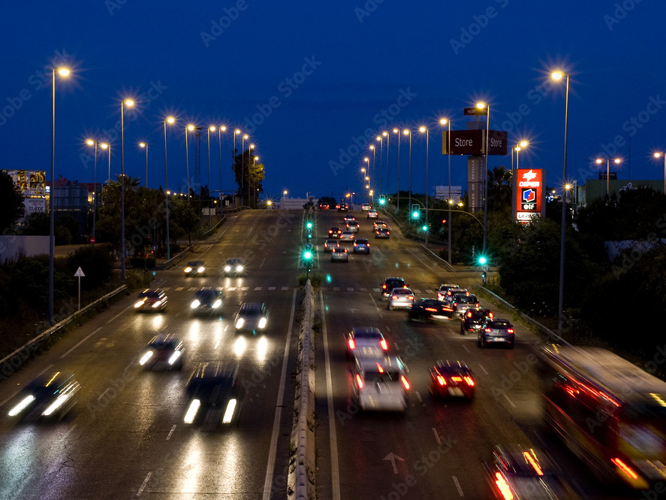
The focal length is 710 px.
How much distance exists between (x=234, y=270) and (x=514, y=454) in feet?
158

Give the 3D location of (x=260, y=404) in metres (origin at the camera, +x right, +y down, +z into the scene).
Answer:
(-2.34, 4.97, 22.79)

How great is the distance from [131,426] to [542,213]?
43383 mm

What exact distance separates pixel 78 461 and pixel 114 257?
5720cm

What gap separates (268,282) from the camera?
186 feet

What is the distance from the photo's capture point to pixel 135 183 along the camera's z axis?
7626 centimetres

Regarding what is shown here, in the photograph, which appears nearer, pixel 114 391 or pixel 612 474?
pixel 612 474

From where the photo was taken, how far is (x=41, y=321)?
3745 centimetres

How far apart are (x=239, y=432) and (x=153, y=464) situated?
323 centimetres

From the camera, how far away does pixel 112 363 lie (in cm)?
2888

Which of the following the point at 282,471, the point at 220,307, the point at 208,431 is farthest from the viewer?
the point at 220,307

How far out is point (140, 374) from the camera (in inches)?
1070

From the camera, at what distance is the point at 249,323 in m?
35.6

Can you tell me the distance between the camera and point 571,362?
17.1 meters

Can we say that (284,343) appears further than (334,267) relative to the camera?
No

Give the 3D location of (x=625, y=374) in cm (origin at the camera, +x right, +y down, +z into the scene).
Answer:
(639, 273, 1565)

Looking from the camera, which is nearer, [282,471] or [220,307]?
[282,471]

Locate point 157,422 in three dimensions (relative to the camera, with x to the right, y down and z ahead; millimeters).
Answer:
(-5142, 5055, 20694)

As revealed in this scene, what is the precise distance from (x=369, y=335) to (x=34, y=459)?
44.6ft

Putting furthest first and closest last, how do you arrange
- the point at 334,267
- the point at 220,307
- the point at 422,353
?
1. the point at 334,267
2. the point at 220,307
3. the point at 422,353

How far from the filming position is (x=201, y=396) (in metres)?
21.3

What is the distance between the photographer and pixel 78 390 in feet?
79.9

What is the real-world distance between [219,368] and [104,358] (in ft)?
20.2
